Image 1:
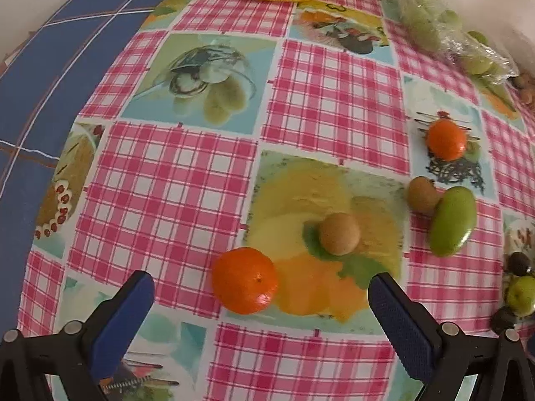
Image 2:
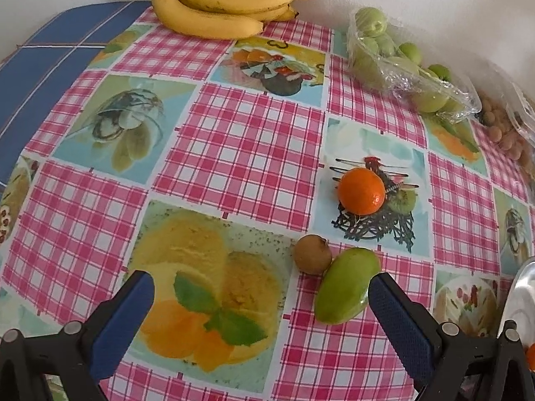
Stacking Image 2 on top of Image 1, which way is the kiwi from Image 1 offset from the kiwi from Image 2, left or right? right
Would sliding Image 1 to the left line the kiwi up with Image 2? yes
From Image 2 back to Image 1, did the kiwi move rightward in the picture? yes
